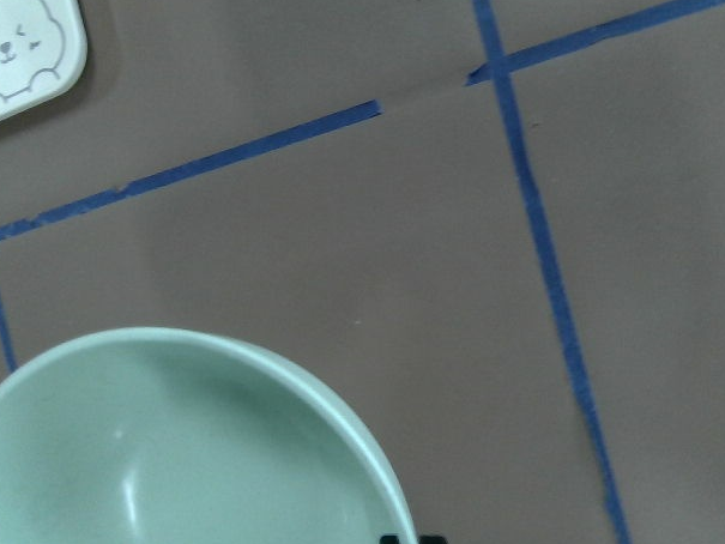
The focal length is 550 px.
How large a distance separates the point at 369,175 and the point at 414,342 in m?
0.106

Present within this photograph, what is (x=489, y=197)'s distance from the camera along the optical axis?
1.056ft

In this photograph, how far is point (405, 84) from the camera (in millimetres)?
330

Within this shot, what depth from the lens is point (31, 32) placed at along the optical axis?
0.393 metres

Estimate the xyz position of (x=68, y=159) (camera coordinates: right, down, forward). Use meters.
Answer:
(-0.211, -0.081, 0.399)

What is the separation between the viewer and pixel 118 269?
1.294ft

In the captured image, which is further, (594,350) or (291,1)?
(291,1)

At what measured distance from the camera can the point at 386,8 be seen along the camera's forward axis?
1.083 ft

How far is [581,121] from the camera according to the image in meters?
0.306

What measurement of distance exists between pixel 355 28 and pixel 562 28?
0.120m

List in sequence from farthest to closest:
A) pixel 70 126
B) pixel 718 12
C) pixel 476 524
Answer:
pixel 70 126
pixel 476 524
pixel 718 12

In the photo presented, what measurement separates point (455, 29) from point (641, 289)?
18.1cm

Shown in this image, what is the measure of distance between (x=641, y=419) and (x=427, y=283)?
0.466 feet

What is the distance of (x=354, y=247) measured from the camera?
34.7cm

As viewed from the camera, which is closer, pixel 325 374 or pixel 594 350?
pixel 594 350

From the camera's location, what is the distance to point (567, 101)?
30.7 cm

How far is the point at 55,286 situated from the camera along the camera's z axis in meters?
0.410

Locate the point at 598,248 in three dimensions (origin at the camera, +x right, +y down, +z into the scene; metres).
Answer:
(0.132, -0.013, 0.308)

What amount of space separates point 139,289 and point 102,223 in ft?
0.179

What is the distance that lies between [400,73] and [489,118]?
60 mm

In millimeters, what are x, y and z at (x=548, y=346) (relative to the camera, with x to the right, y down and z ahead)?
(107, 43, 320)

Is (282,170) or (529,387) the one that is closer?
(529,387)

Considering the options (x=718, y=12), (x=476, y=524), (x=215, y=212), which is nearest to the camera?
(x=718, y=12)
